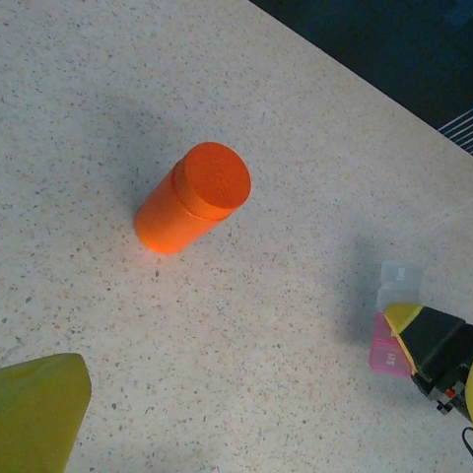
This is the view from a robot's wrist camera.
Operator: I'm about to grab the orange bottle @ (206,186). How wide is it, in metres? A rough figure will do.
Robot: 0.05m
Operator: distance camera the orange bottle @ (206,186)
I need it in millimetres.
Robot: 251mm
